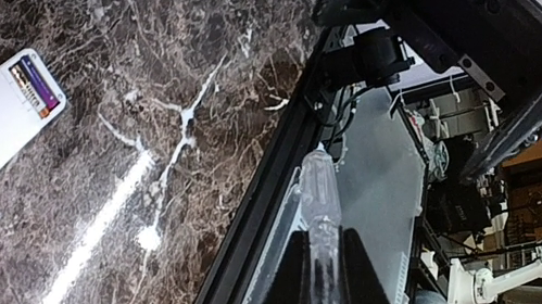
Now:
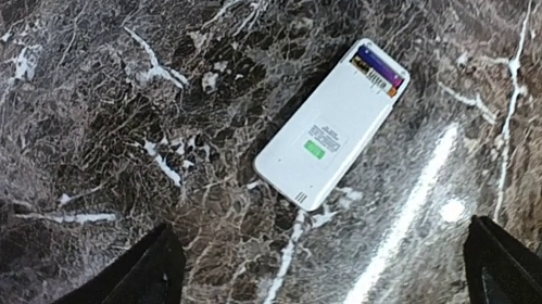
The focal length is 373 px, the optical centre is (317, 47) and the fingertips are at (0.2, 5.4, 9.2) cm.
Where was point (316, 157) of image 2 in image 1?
out of view
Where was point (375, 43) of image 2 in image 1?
[40, 57]
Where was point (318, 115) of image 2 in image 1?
out of view
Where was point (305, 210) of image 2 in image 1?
out of view
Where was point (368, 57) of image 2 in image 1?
[29, 69]
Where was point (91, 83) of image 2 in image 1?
out of view
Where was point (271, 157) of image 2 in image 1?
out of view
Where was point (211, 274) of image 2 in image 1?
out of view
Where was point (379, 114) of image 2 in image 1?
[26, 133]
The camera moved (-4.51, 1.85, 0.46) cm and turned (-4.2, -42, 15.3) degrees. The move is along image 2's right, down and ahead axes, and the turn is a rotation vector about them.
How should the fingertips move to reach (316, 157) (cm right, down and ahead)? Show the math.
Match in image 1: out of view, so can't triangulate
Depth by eye ≈ 24.9 cm
Right of the camera ≈ 0.0 cm
Down from the camera ≈ 7.6 cm
From the fingertips = (right, down, depth) - fingertips = (0.0, 7.6, 24.9) - (0.2, 5.4, 9.2) = (-0.2, 2.2, 15.7) cm
Would the fingertips close on that exact spot? no
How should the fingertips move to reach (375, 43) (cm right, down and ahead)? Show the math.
Match in image 1: (40, 57)
Lens distortion: too large to triangulate
Depth by eye ≈ 29.8 cm
Right of the camera = (x - centre x) * depth / focal length = (375 - 317) * 29.8 / 373 = 4.6 cm
Down from the camera = (y - centre y) * depth / focal length = (43 - 47) * 29.8 / 373 = -0.3 cm
From the fingertips = (right, down, depth) - fingertips = (4.6, -0.3, 29.8) - (0.2, 5.4, 9.2) = (4.4, -5.7, 20.6) cm
Would the fingertips close on that exact spot? no
